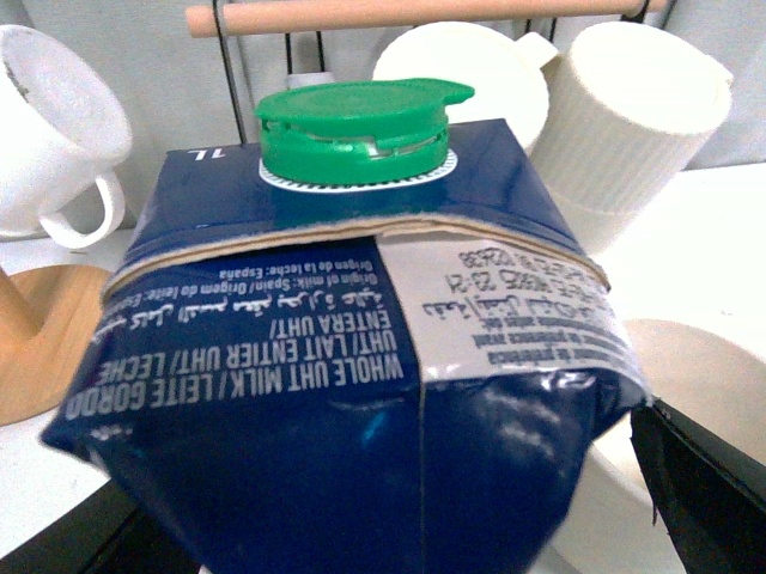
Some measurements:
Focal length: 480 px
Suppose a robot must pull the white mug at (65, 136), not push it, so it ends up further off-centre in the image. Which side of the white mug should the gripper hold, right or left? left
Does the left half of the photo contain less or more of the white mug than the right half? more
